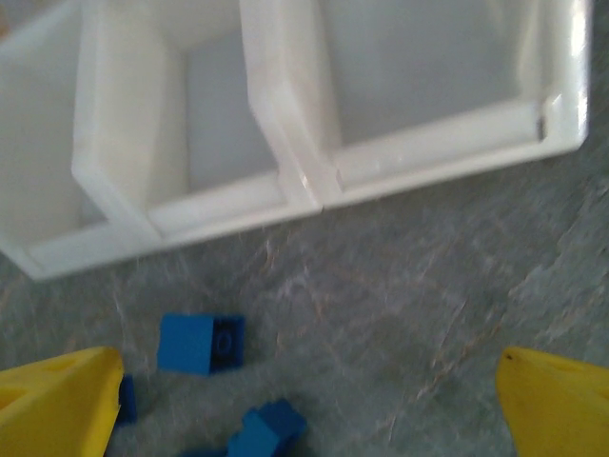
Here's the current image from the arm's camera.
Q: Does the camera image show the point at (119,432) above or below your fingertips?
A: Below
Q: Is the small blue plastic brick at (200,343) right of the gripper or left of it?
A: Left
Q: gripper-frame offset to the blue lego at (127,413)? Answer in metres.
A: Left 0.125m, down 0.156m, forward 0.103m
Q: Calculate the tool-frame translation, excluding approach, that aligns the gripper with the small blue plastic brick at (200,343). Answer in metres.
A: Left 0.061m, down 0.078m
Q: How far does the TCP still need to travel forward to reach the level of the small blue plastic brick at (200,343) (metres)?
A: About 0.089m
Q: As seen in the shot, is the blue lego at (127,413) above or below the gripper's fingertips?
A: Below
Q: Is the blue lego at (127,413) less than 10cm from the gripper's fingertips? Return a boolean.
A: False
